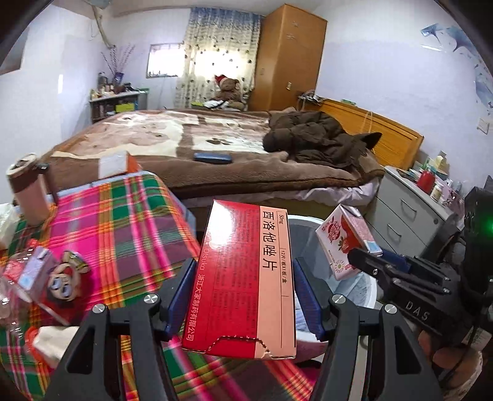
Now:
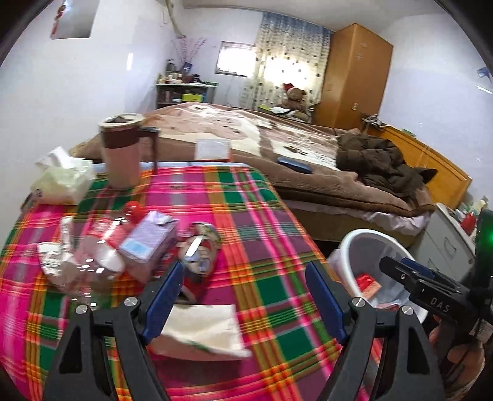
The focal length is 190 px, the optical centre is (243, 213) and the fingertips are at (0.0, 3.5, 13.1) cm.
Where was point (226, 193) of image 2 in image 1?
[115, 209]
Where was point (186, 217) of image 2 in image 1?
[76, 243]
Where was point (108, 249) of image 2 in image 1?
[14, 285]
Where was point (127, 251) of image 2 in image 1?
[21, 285]
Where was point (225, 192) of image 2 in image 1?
[114, 208]
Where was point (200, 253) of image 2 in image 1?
[62, 280]
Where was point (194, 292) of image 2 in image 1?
[64, 315]
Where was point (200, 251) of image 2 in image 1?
[62, 278]
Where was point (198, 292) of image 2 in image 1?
[71, 316]
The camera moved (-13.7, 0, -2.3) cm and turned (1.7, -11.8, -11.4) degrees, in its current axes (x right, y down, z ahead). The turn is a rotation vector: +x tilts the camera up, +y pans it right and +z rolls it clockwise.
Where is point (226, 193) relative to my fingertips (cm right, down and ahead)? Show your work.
Same point in image 1: (115, 209)
Lens distortion: too large to triangulate
Depth ≈ 36.5 cm
Right of the camera = (x - centre x) × depth / focal length = (226 - 243) × 36.5 / 190 = -3.3 cm
Down from the camera = (y - centre y) × depth / focal length = (193 - 213) × 36.5 / 190 = -3.8 cm
From the fingertips = (right, down, depth) - fingertips = (-3.3, -3.8, 36.5) - (0.0, 3.5, 13.1) = (-3.3, -7.3, 23.4) cm
Is that point where the fingertips would close? no
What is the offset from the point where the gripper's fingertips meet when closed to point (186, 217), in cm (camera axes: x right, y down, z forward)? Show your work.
Same point in image 1: (76, 243)
Lens distortion: too large to triangulate
Depth ≈ 29.2 cm
Right of the camera ≈ -9.1 cm
Down from the camera ≈ 0.6 cm
From the fingertips = (right, down, depth) - fingertips = (-9.1, 0.6, 29.2) - (0.0, 3.5, 13.1) = (-9.1, -2.9, 16.1) cm
Is that point where the fingertips would close? no
